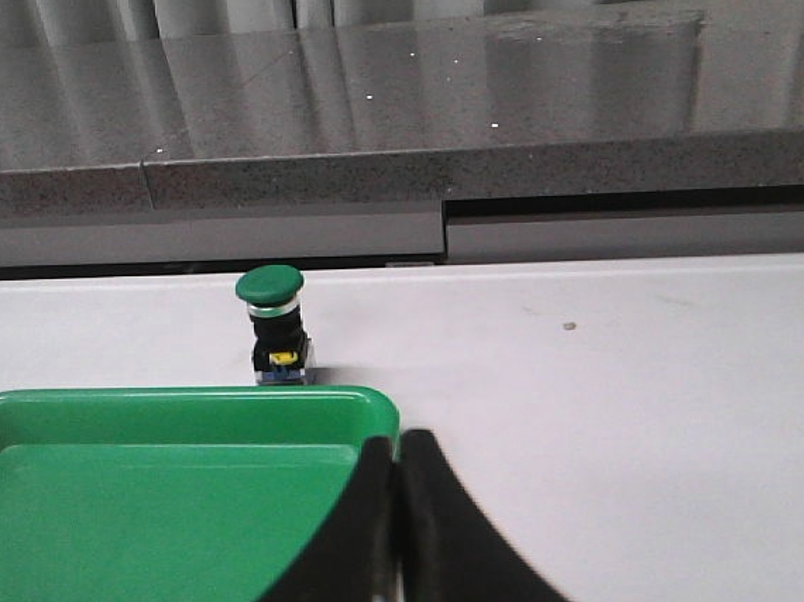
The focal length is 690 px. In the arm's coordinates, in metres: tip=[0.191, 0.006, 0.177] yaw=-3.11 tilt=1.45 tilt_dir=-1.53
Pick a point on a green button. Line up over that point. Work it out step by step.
Green button: at (270, 285)
Going straight down, the gripper lands: below the picture
Offset right in the picture: about -0.080 m
Offset up in the picture: about 0.258 m
Picture right, in the arm's axes = (cos(yaw), sin(yaw)) = (cos(-3.11), sin(-3.11)) = (-1.000, -0.032)
Picture up, in the arm's axes = (-sin(yaw), cos(yaw)) = (0.032, -1.000)
Move = offset right * picture right + offset up * picture up = -0.080 * (-1.000, -0.032) + 0.258 * (0.032, -1.000) = (0.088, -0.255) m
Target = tip + move = (0.191, 0.006) + (0.088, -0.255) = (0.279, -0.249) m
Distance to move = sqrt(0.088^2 + (-0.255)^2) = 0.270 m
Lined up already (within 0.02 m)? 0.270 >= 0.02, so no
